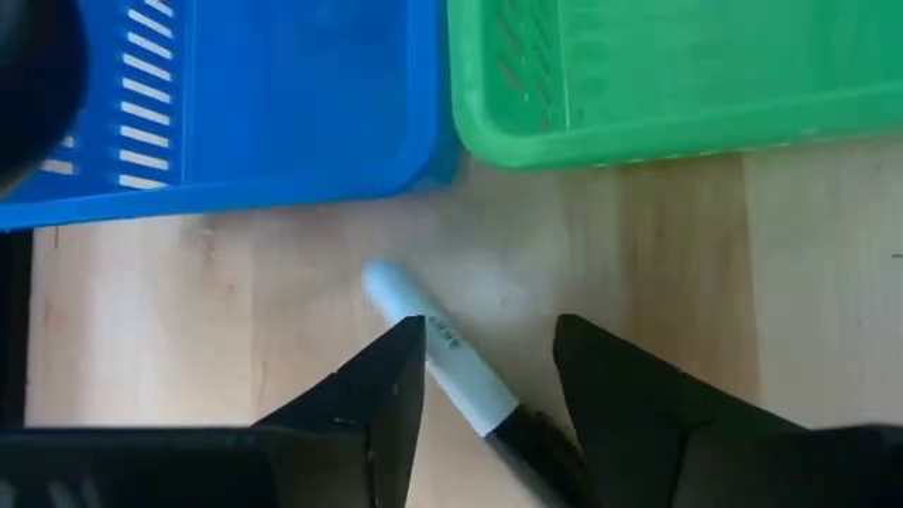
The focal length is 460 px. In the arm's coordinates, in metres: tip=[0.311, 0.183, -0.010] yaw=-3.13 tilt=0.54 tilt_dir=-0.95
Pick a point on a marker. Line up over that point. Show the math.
Marker: at (518, 431)
Where the gripper would land: (499, 337)
Offset right in the image ≈ 0.006 m
Offset up in the image ≈ -0.022 m
Image right, in the arm's axes = (cos(yaw), sin(yaw)) = (cos(-3.13), sin(-3.13)) = (-1.000, -0.012)
Image up, in the arm's axes = (-sin(yaw), cos(yaw)) = (0.012, -1.000)
Move = offset right · image right + offset up · image up = 0.006 · (-1.000, -0.012) + (-0.022) · (0.012, -1.000) = (-0.006, 0.022) m
New position = tip + move = (0.311, 0.183) + (-0.006, 0.022) = (0.305, 0.205) m
Length of the move = √((-0.006)² + 0.022²) = 0.023 m
Lined up before the move (within 0.02 m)? 0.023 ≥ 0.02, so no
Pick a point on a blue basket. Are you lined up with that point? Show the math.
Blue basket: at (264, 103)
Where the gripper would land: (499, 337)
Offset right in the image ≈ -0.068 m
Offset up in the image ≈ 0.067 m
Image right, in the arm's axes = (cos(yaw), sin(yaw)) = (cos(-3.13), sin(-3.13)) = (-1.000, -0.012)
Image up, in the arm's axes = (-sin(yaw), cos(yaw)) = (0.012, -1.000)
Move = offset right · image right + offset up · image up = -0.068 · (-1.000, -0.012) + 0.067 · (0.012, -1.000) = (0.069, -0.066) m
New position = tip + move = (0.311, 0.183) + (0.069, -0.066) = (0.380, 0.117) m
Length of the move = √(0.069² + (-0.066)²) = 0.095 m
Lined up (within 0.02 m)? 0.095 ≥ 0.02, so no
